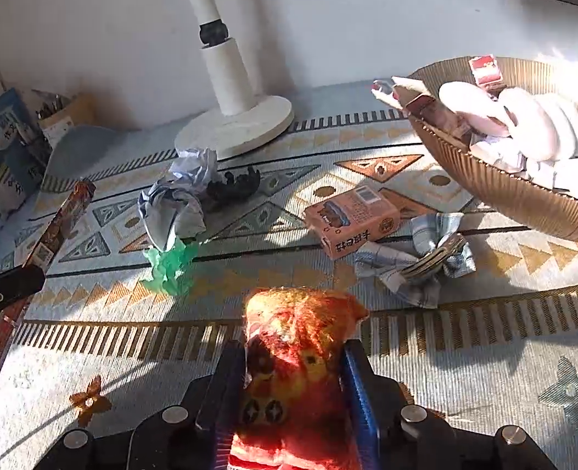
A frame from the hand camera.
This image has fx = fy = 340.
Can you tell how far the gold basket at (560,220) is from the camera? (Unit: mm) Reply in plain English.
The gold basket at (560,220) sits 140 millimetres from the camera.

Where along the depth axis is the red-orange snack bag at (299,357), counting from the camera? (Unit: mm) Reply in plain English.
In this image, the depth of the red-orange snack bag at (299,357) is roughly 101 millimetres.

Camera distance of pixel (522,364)? (Unit: mm) Reply in plain English.
Pixel (522,364) appears at a camera distance of 140 millimetres.

depth check: pixel (291,412) beyond pixel (203,451)? Return a boolean.
true

Which one is more distant from the lens: pixel (276,310) or pixel (396,280)? Reply in plain English.
Looking at pixel (276,310) and pixel (396,280), the one further back is pixel (396,280).

farther from camera: pixel (154,90) or pixel (264,367)? Reply in plain English.
Measured from the camera, the farther of pixel (154,90) and pixel (264,367) is pixel (154,90).

